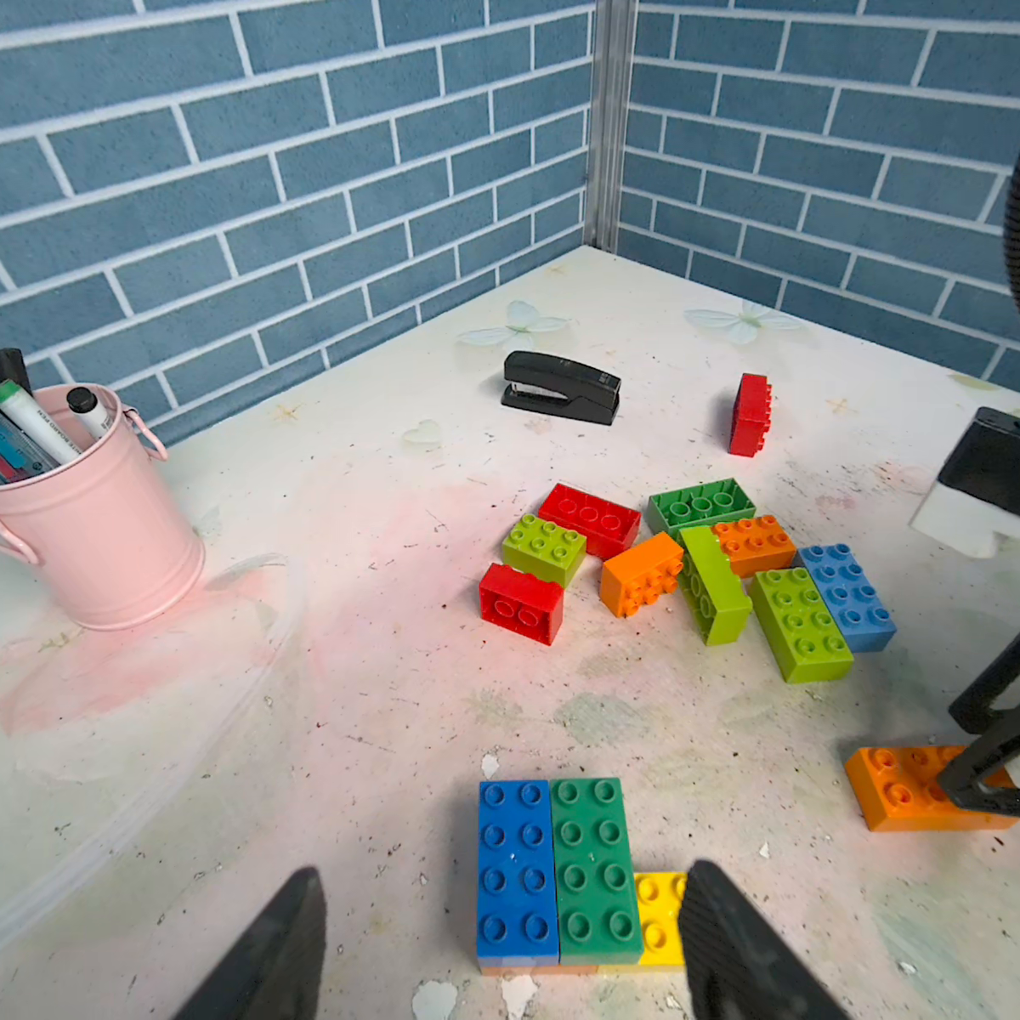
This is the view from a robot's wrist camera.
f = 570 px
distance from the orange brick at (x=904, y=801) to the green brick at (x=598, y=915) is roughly 154 mm
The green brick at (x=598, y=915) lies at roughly 224 mm from the camera.
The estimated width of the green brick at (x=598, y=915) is 31 mm.
